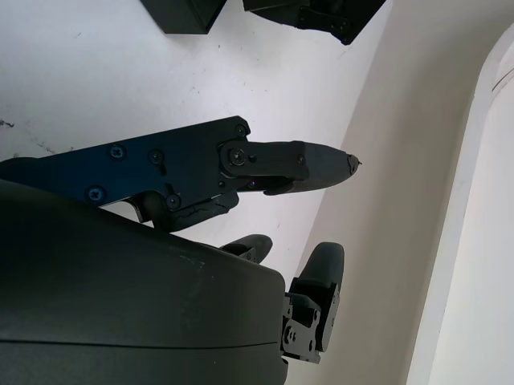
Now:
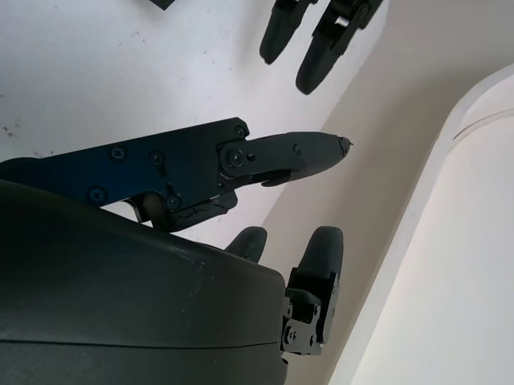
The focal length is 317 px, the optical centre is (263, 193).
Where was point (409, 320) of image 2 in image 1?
[482, 285]
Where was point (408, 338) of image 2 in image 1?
[484, 304]
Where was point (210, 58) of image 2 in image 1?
[247, 86]
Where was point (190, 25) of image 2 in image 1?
[227, 65]
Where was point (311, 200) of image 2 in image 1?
[356, 187]
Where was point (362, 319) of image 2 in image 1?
[433, 292]
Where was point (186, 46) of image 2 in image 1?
[227, 84]
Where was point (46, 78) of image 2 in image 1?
hidden
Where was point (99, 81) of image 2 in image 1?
hidden
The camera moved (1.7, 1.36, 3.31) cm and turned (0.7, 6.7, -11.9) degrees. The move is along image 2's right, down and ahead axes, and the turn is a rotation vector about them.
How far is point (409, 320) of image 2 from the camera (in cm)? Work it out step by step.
Same point in image 1: (482, 285)
Lens distortion: small
Without the rotation = (482, 285) rotated by (-0.7, -6.7, 11.9) degrees = (410, 320)
Parallax in x = 410 - 409 = 1 px, too small to triangulate
Depth by eye ≈ 62.2 cm
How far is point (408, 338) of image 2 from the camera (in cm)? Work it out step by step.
Same point in image 1: (484, 304)
Lens distortion: small
Without the rotation = (484, 304) rotated by (-0.7, -6.7, 11.9) degrees = (408, 338)
Parallax in x = 408 - 408 = 0 px, too small to triangulate
Depth by eye ≈ 61.1 cm
